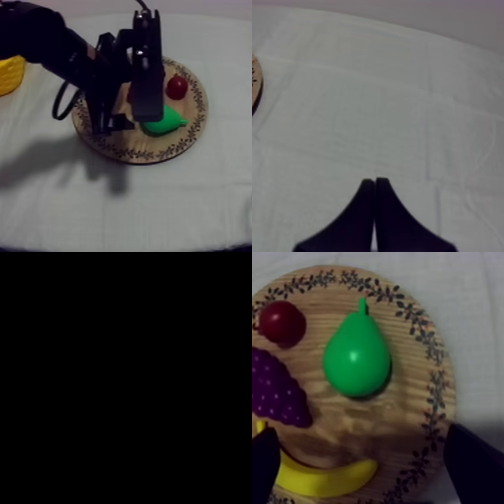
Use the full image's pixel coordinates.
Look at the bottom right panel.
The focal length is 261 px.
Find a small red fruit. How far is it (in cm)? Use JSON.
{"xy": [282, 321], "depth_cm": 27.6}
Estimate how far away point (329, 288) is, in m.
0.300
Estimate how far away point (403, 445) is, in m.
0.268
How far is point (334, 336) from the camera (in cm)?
24.5
